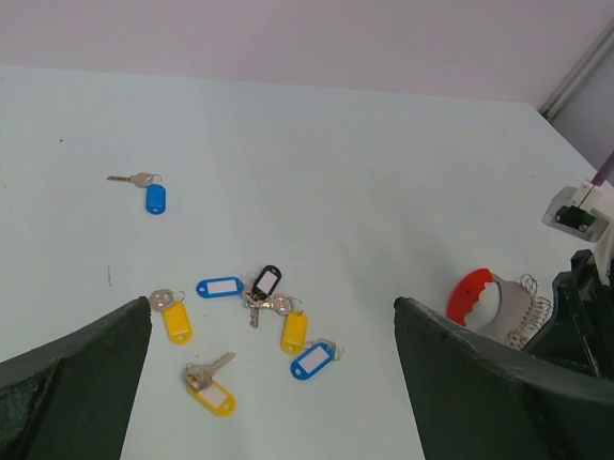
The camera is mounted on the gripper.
What is the distance between the camera and the yellow key at pixel (178, 325)? I need it in cm. -> 39.7
Do we move right or left to line up with the yellow key at pixel (178, 325)? -> left
How long is a straight line from the fingertips to the smooth yellow plastic tag at pixel (296, 320)? I need it in cm. -> 28.1
